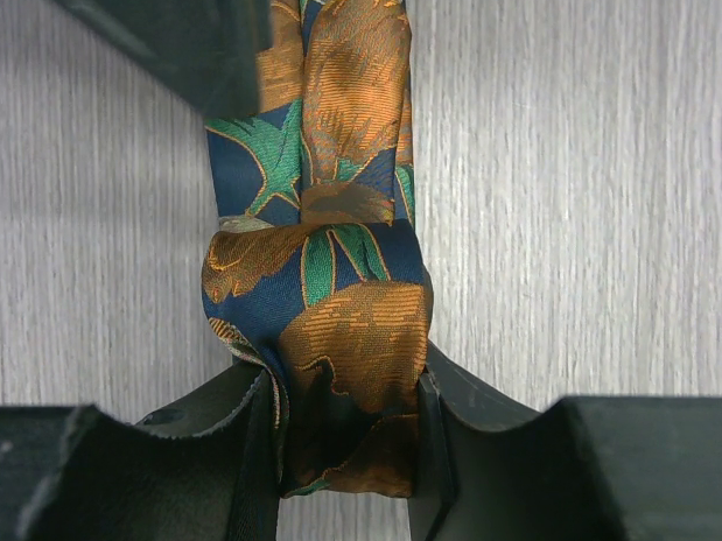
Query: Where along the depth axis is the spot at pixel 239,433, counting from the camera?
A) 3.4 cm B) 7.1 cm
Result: B
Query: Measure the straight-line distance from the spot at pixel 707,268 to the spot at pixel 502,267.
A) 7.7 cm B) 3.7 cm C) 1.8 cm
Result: A
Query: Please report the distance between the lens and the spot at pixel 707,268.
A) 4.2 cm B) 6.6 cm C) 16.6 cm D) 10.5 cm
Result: C
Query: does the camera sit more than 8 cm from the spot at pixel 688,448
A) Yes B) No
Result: B
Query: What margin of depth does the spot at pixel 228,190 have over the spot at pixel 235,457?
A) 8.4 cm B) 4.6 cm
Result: A
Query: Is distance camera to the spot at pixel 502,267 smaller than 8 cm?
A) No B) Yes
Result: A
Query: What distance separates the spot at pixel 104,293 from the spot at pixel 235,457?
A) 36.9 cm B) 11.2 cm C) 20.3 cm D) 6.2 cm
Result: B
